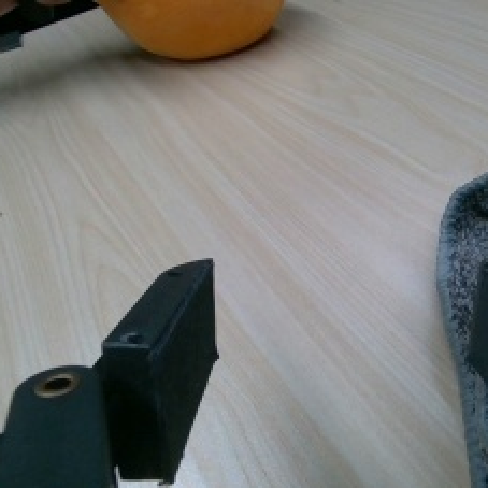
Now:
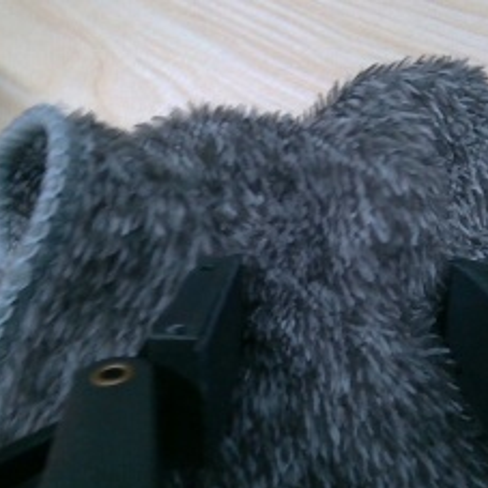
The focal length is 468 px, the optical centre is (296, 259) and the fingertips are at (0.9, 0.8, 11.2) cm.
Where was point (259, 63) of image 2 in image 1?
out of view
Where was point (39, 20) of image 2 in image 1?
[438, 133]
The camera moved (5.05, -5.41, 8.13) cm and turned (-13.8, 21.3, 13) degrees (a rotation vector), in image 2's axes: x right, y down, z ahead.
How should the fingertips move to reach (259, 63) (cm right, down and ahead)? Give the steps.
In image 1: out of view, so can't triangulate
Depth ~ 15.6 cm
Right of the camera = (x - centre x) * depth / focal length = (259 - 296) * 15.6 / 468 = -1.2 cm
Down from the camera = (y - centre y) * depth / focal length = (63 - 259) * 15.6 / 468 = -6.5 cm
Offset = (right, down, depth) - fingertips = (-1.2, -6.5, 15.6) - (0.9, 0.8, 11.2) = (-2.1, -7.3, 4.4) cm
Is that point where the fingertips would close? no
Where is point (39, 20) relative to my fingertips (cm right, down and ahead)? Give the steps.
In image 1: (438, 133)
Lens distortion: small
With the camera's turn undone = (438, 133) rotated by (13.8, -21.3, -13) degrees = (218, -4)
Shift in x = 218 - 39 = 179 px
Pixels from centre = 218 - 296 = -78 px
Depth = (focal length * move right - pixels from centre * move ahead) / shift = (468 * 5.05 - (-78) * 8.13) / 179 = (2363.4 - (-634.14)) / 179 = 2997.54 / 179 = 16.7 cm
Right of the camera = (x - centre x) * depth / focal length = (39 - 296) * 16.7 / 468 = -9.2 cm
Down from the camera = (y - centre y) * depth / focal length = (20 - 259) * 16.7 / 468 = -8.5 cm
Offset = (right, down, depth) - fingertips = (-9.2, -8.5, 16.7) - (0.9, 0.8, 11.2) = (-10.1, -9.3, 5.5) cm
Is that point where the fingertips would close? no
